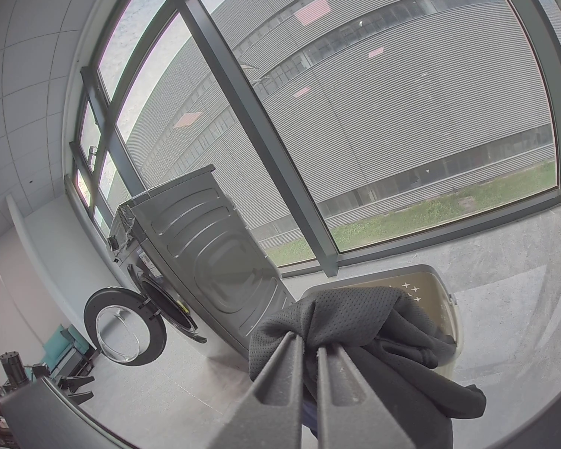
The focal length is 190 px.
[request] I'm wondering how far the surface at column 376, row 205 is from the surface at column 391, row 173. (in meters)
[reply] Roughly 0.192 meters in a straight line.
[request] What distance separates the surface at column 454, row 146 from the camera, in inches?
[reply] 25.6 inches from the camera.
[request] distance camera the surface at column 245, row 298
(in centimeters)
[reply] Estimated at 71.7 centimeters.
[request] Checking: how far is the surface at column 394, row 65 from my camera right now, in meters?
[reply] Roughly 0.606 meters from the viewpoint.
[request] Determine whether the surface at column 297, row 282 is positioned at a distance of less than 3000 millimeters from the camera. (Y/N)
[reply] Y
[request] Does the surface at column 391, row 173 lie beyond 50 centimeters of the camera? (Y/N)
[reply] Y
